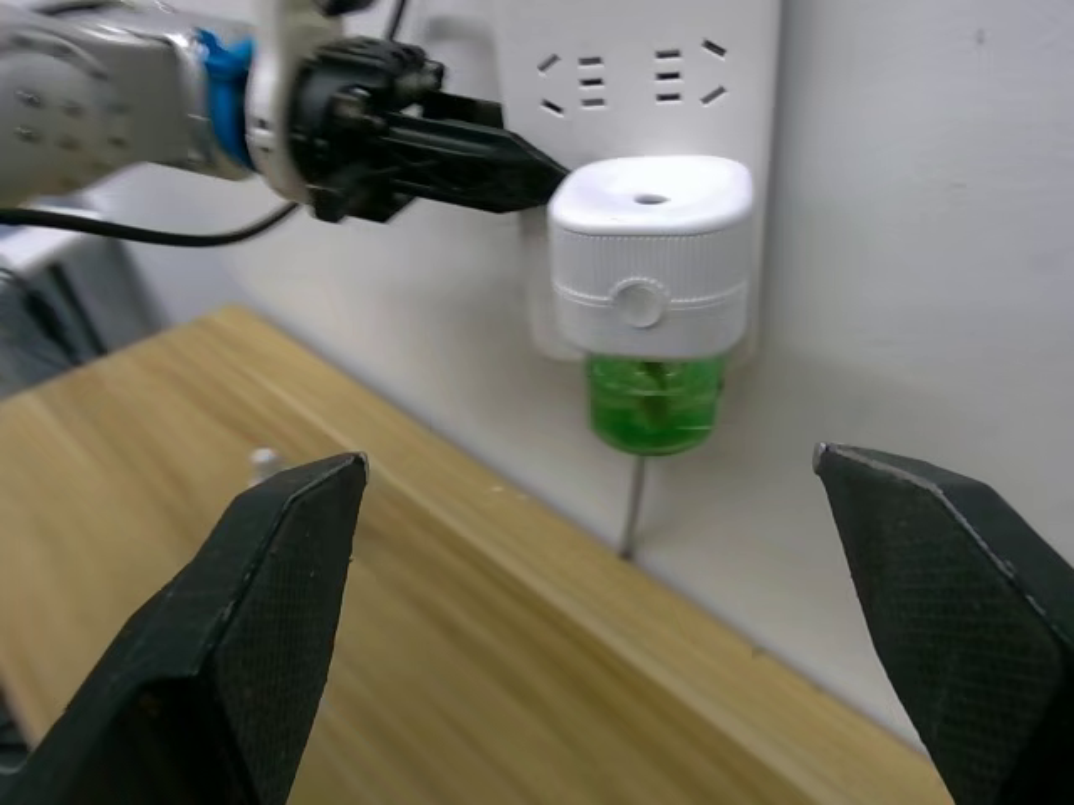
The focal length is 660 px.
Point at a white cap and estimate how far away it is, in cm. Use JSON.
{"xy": [650, 230], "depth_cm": 16.7}
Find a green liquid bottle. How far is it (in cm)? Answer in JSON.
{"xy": [673, 411], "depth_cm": 21.4}
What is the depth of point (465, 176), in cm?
22.0
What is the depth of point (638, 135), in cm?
20.8
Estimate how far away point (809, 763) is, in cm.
33.7
